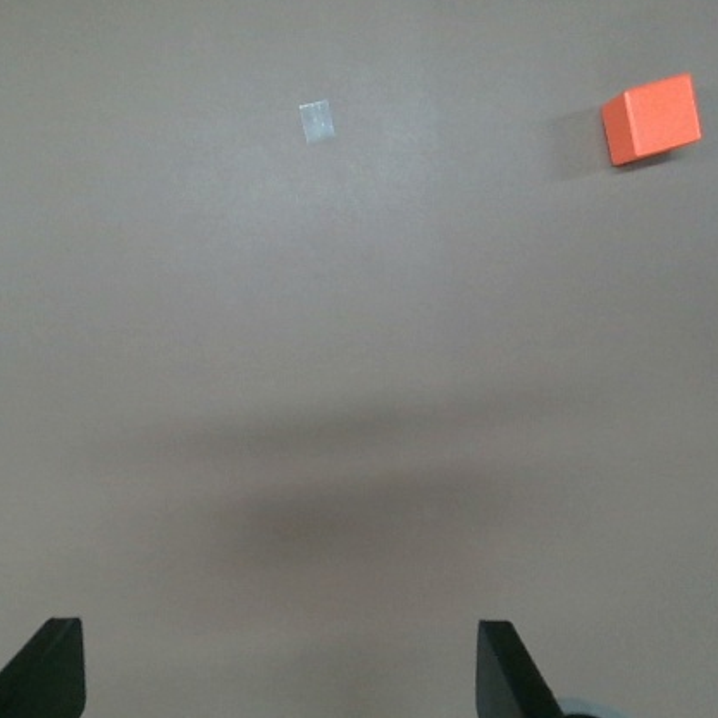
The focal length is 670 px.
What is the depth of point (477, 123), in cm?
54.0
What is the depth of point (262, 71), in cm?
53.9
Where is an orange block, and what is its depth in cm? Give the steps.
Pixel: (651, 119)
Edge pixels: (642, 87), (661, 153)
Size in pixels = sqrt((661 - 642)**2 + (153 - 87)**2) = 69 px
Physical size ~ 5.1 cm
Distance from the camera = focal length * physical size / size in pixels = 670 * 5.1 / 69 = 49.5 cm
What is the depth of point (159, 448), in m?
0.596
